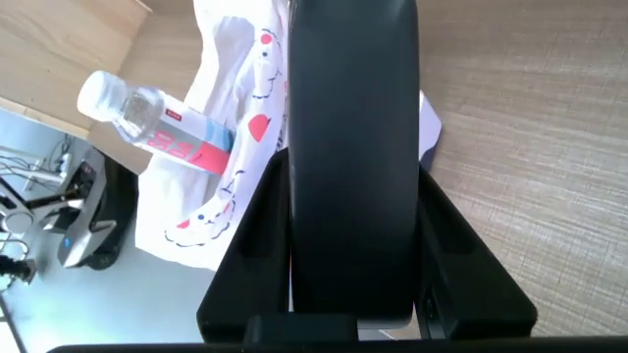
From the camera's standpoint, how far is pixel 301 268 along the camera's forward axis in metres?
0.088

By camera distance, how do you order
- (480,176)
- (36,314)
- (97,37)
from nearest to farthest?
(480,176), (97,37), (36,314)

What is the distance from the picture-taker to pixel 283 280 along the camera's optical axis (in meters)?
0.076

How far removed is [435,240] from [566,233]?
0.205 m

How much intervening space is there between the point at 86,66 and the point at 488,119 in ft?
2.537

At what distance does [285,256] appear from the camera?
0.271ft

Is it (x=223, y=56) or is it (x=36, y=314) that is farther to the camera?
(x=36, y=314)

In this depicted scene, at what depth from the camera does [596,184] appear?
0.226m

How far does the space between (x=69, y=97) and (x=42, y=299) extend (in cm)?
206.0

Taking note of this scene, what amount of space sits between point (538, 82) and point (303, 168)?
10.82 inches

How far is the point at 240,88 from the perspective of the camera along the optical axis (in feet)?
1.451

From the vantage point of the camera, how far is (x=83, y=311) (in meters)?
1.759

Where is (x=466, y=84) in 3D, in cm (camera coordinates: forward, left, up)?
(29.9, -14.3, 8.4)

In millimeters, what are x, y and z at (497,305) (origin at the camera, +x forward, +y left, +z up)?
(67, -39, -28)

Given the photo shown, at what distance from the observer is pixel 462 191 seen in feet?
0.887

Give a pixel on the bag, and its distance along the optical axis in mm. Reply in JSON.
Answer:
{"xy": [253, 155], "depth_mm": 304}

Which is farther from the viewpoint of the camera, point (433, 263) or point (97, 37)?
point (97, 37)

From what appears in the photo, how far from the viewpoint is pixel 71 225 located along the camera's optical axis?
1.689 m

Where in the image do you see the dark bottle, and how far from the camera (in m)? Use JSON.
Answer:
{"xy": [351, 148], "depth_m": 0.083}
